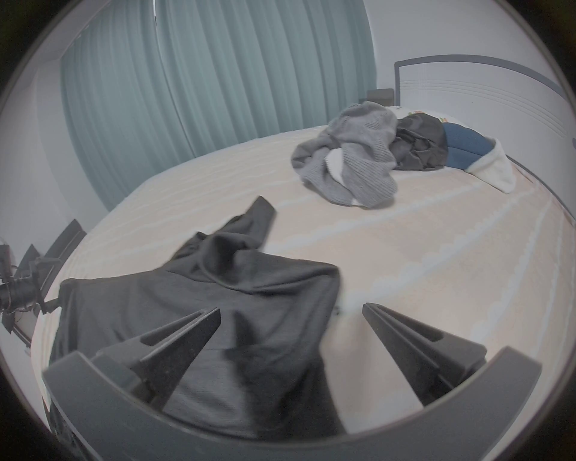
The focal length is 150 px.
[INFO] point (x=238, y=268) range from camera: 0.123 m
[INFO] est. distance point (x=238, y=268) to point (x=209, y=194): 0.249 m
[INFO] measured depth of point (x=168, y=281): 0.133 m
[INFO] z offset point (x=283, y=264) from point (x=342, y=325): 0.027 m
